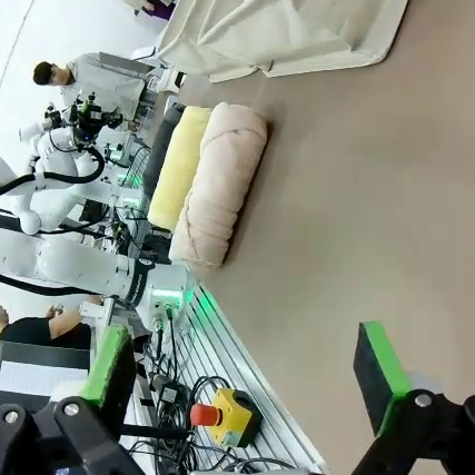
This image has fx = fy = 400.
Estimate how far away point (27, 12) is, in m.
3.818
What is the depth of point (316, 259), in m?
0.359
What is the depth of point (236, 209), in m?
0.505
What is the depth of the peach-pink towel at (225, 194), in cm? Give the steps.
Real size: about 7.0 cm
Edges: (192, 183), (244, 201)
Apparent size = sqrt((244 - 192)^2 + (201 - 183)^2) = 55 px
Distance = focal length * real size / apparent size = 400 * 7.0 / 55 = 50.9 cm
